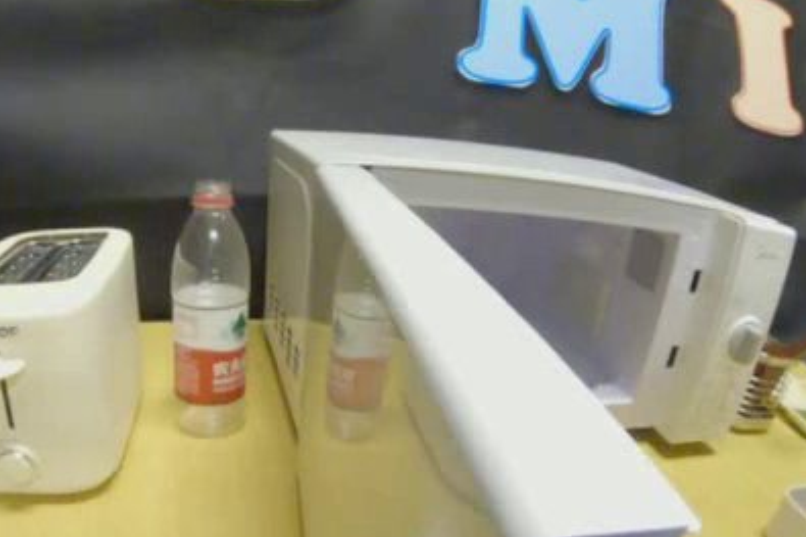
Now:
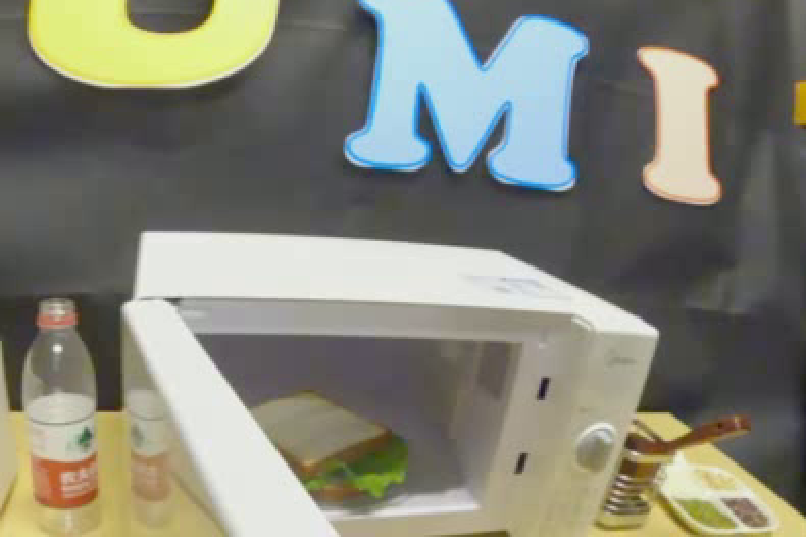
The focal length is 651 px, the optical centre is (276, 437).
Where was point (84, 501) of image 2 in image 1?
[232, 397]
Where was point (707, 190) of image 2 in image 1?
[790, 122]
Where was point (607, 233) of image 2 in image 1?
[701, 158]
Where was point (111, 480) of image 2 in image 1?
[256, 379]
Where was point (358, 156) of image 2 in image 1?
[470, 70]
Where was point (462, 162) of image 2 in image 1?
[567, 82]
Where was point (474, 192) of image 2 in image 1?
[579, 112]
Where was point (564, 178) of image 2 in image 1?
[661, 102]
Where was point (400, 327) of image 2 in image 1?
[576, 209]
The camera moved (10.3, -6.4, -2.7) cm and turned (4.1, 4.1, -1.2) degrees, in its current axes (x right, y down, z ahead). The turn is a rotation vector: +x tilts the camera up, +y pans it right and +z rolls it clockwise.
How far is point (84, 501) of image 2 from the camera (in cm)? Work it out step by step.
Same point in image 1: (232, 397)
Lens distortion: too large to triangulate
Depth by eye ≈ 59.1 cm
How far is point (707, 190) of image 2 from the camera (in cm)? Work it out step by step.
Same point in image 1: (790, 122)
Lens distortion: too large to triangulate
Depth by eye ≈ 84.8 cm
